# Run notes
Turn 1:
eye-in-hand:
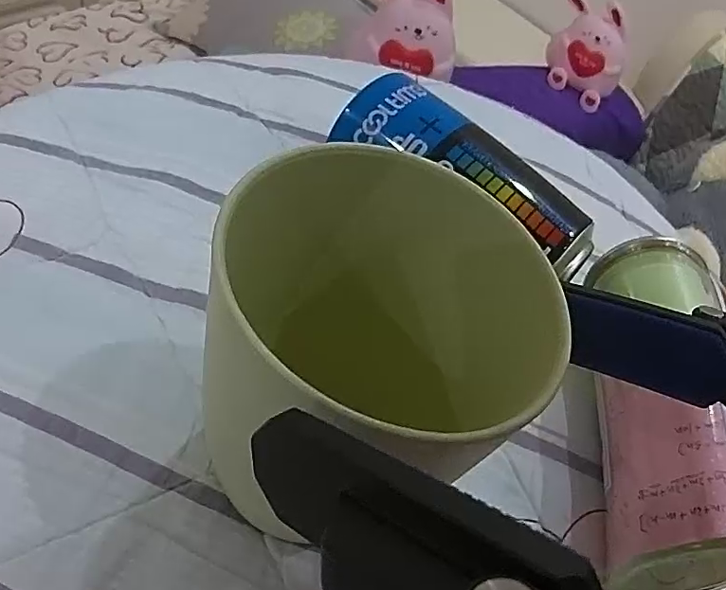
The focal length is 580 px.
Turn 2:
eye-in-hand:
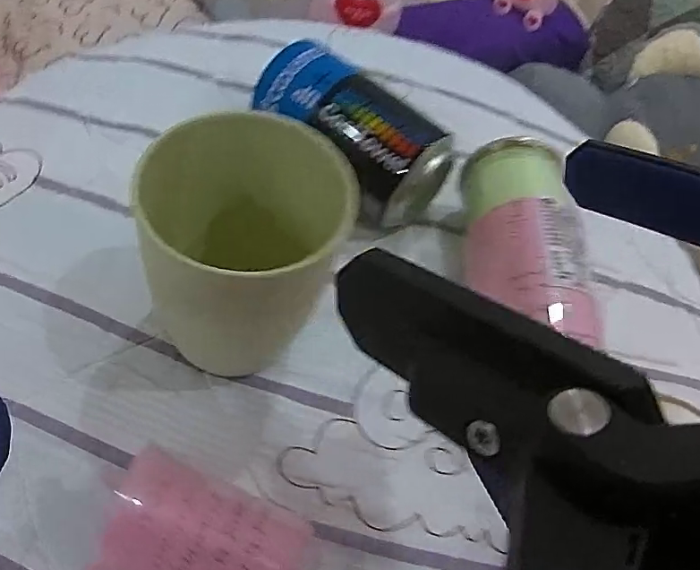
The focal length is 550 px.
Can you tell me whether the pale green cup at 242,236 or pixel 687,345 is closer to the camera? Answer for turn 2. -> pale green cup at 242,236
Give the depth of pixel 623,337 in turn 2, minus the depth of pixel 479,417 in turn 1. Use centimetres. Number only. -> 16.3
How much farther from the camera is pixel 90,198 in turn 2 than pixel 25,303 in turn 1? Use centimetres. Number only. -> 9.0
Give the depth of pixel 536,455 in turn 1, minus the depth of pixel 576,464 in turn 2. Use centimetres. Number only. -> 16.8
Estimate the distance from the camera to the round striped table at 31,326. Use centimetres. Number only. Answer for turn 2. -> 23.8
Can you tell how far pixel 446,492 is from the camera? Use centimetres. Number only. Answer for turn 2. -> 24.1
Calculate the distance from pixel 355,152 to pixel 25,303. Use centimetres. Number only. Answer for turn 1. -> 14.2
